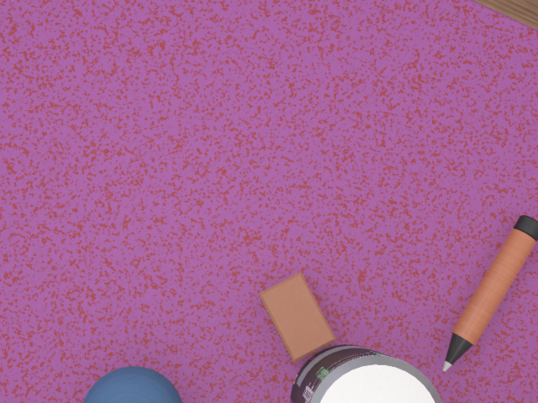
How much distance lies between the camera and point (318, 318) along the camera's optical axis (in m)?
0.557

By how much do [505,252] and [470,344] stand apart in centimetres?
5.7

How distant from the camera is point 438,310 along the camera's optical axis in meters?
0.580

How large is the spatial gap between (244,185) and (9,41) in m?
0.164

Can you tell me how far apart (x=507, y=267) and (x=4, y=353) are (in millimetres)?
294

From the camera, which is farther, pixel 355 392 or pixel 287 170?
pixel 287 170

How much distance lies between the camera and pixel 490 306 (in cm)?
56.7

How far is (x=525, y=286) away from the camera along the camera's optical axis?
1.915ft

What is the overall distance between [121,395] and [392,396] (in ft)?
0.489

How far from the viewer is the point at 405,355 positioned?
0.577 metres

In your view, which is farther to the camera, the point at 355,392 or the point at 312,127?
the point at 312,127

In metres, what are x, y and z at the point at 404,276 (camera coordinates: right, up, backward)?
(0.080, -0.044, -0.582)

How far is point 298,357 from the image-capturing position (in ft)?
1.820

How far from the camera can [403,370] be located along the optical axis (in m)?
0.455

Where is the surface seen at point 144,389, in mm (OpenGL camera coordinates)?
(-66, -99, -521)

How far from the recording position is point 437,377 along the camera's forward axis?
0.576 m

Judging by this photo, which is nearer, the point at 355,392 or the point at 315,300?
the point at 355,392
